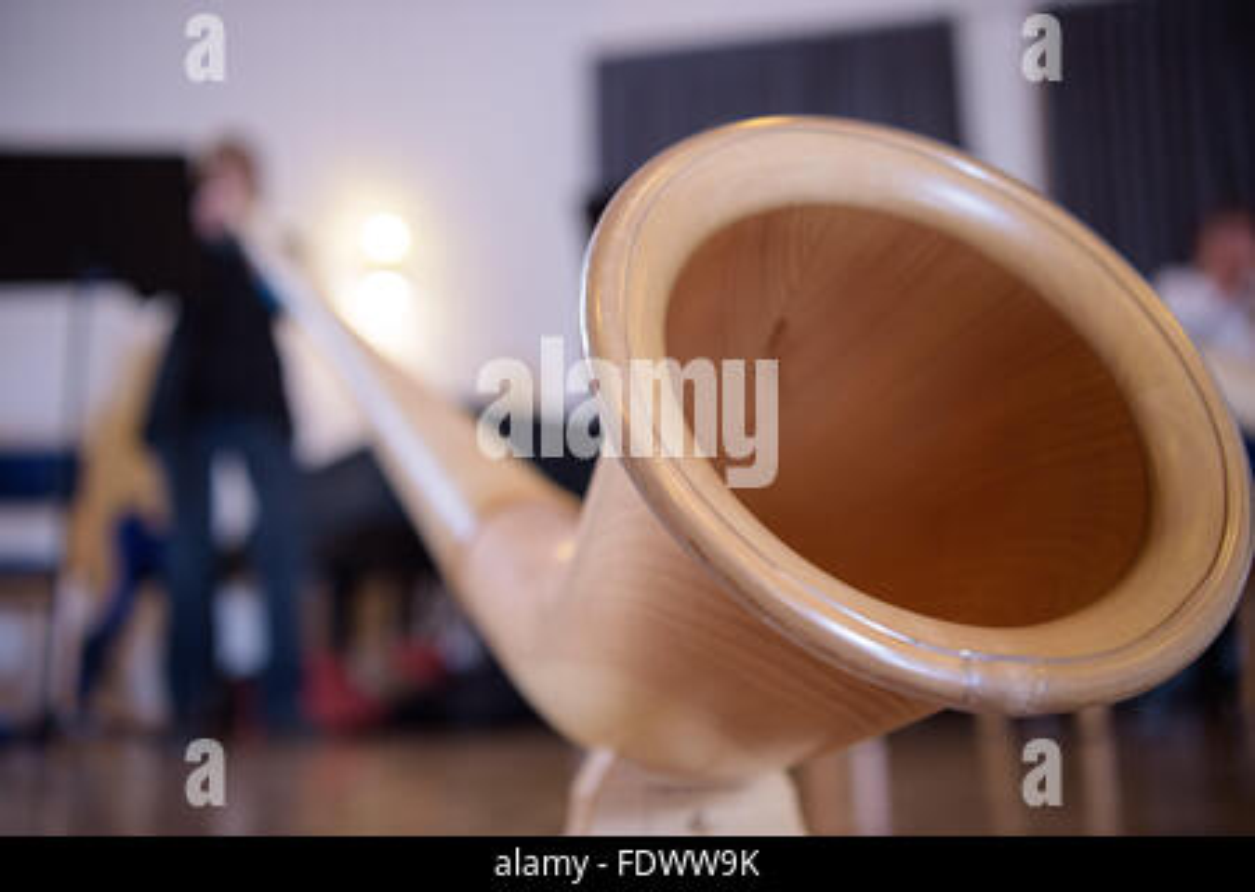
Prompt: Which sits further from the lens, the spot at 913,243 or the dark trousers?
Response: dark trousers

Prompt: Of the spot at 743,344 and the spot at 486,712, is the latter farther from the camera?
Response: Yep.

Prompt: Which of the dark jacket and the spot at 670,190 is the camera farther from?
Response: dark jacket

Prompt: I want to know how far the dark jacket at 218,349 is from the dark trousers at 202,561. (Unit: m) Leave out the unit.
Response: 0.62

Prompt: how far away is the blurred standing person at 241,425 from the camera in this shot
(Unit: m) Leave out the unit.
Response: 4.33

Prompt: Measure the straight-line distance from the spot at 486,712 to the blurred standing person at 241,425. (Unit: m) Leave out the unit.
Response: 1.15

